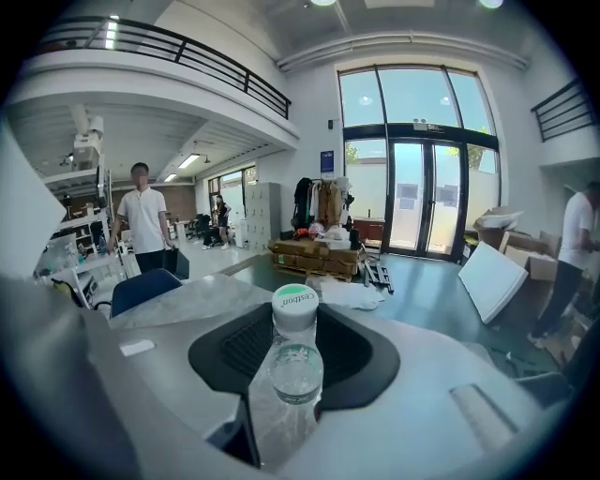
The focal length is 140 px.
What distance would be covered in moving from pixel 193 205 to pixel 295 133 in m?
5.370

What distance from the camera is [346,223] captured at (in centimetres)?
241.2

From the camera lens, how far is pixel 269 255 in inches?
116.94

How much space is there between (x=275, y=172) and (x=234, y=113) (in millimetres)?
1842

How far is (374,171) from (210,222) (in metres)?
5.734

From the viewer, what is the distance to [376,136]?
2243mm

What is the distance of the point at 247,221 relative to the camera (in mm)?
3594

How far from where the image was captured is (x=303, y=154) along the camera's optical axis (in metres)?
2.853

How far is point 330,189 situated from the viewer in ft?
7.989

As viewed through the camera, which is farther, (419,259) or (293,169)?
(293,169)

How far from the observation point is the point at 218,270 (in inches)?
97.62

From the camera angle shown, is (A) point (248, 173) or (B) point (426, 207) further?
(A) point (248, 173)

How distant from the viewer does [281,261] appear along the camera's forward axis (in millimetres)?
2082

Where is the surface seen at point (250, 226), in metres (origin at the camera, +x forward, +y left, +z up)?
(3.555, 1.240, 0.241)

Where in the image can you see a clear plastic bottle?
(292, 370)

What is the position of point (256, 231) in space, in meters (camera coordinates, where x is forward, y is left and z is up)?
(3.472, 1.063, 0.116)

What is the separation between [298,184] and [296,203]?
1.296ft

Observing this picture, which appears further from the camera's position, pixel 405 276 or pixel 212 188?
pixel 212 188
